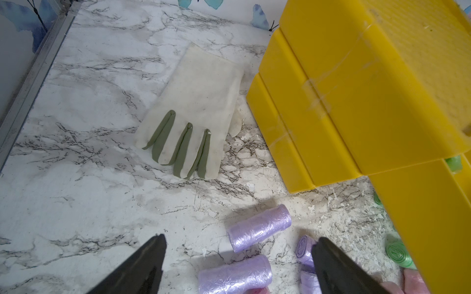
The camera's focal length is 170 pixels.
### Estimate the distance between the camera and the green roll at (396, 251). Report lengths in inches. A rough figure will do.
The range from the camera to the green roll at (396, 251) is 12 inches.

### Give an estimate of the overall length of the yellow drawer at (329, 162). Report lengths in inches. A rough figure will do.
The span of the yellow drawer at (329, 162) along its longest direction is 8 inches.

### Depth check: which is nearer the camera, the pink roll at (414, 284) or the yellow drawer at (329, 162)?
Between the pink roll at (414, 284) and the yellow drawer at (329, 162), the one closer to the camera is the yellow drawer.

